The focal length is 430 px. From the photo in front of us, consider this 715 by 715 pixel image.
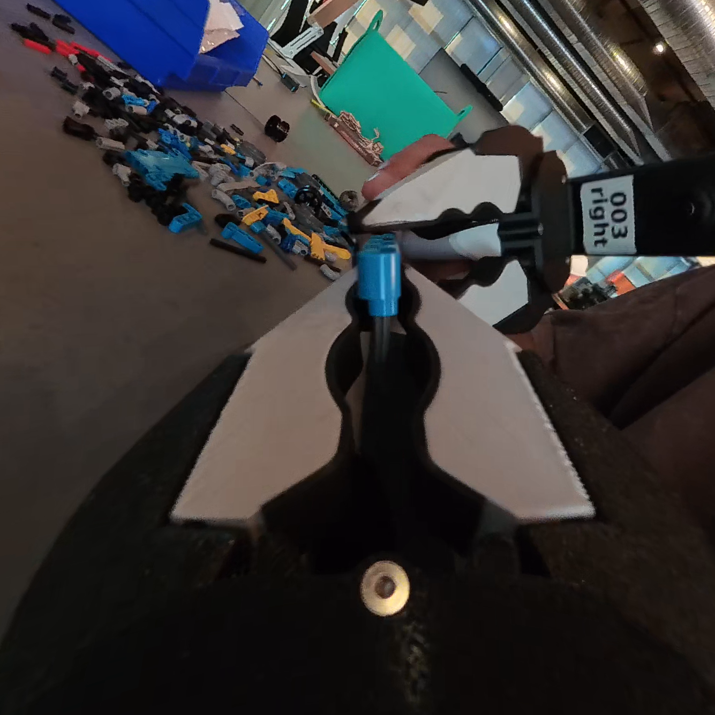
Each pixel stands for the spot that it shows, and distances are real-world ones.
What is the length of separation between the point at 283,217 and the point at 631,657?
411mm

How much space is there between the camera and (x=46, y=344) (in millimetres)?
181

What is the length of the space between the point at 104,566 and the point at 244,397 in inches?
1.28

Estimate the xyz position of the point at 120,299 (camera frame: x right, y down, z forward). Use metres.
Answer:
(-0.115, -0.031, 0.221)

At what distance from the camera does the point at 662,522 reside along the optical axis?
2.45 inches

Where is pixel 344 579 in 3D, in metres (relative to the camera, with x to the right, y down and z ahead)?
(-0.001, 0.027, 0.057)

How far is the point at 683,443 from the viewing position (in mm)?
287

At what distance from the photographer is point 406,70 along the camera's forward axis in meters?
1.217

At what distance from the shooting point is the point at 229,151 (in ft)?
1.421

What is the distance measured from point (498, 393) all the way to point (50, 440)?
0.153m

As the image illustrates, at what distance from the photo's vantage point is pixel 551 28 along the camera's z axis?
172.78 inches

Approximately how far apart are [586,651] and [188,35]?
52.0 cm

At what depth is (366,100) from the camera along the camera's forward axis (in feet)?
4.162

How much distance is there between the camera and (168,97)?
41.6 centimetres

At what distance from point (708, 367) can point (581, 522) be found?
0.345 meters

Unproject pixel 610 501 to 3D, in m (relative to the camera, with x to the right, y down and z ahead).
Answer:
(0.039, 0.021, 0.066)

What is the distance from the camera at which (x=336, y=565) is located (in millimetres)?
204
